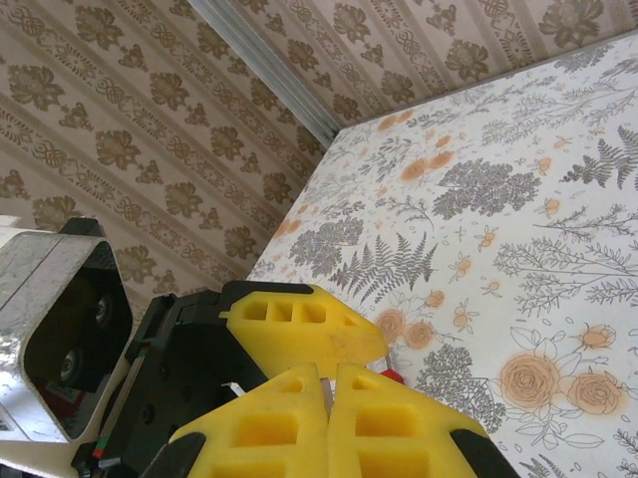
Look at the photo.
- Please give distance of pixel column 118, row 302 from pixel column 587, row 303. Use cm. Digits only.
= 30.7
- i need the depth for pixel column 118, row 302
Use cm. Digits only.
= 11.7
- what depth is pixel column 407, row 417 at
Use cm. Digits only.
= 7.0
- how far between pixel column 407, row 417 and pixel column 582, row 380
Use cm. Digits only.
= 25.2
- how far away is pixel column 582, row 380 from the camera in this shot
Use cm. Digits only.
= 25.7
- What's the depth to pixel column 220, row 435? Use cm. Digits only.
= 6.2
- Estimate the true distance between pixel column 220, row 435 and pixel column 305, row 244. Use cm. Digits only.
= 56.4
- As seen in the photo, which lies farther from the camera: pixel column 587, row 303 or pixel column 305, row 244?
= pixel column 305, row 244
